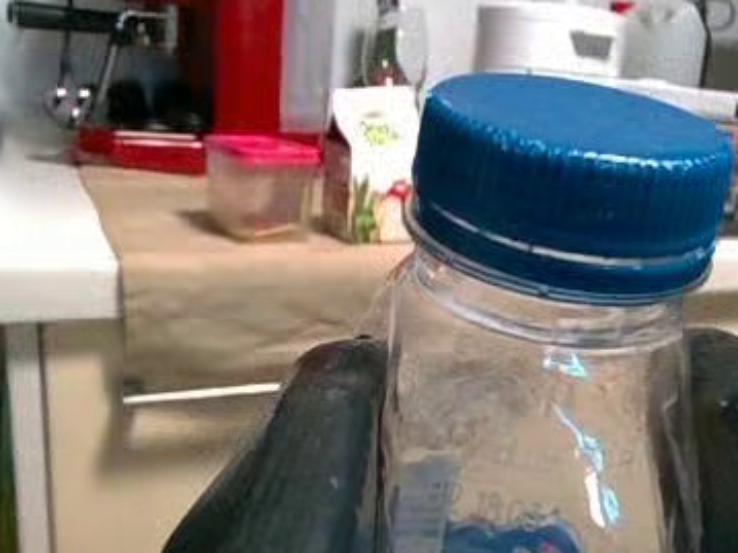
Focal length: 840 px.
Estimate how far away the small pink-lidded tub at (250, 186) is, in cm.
58.4
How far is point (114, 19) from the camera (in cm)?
83.7
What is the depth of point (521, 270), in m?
0.073
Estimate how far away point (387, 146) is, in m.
0.626
